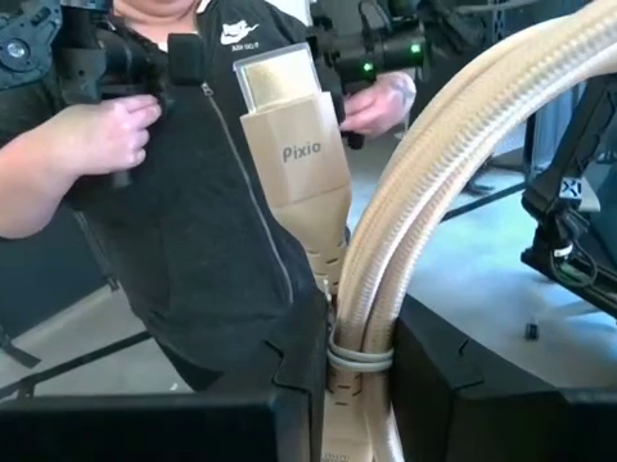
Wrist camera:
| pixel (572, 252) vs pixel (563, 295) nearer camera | Pixel (572, 252) |
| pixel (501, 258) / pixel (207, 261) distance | 1824 mm |
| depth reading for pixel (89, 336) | 2029 mm |
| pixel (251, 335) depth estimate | 682 mm |
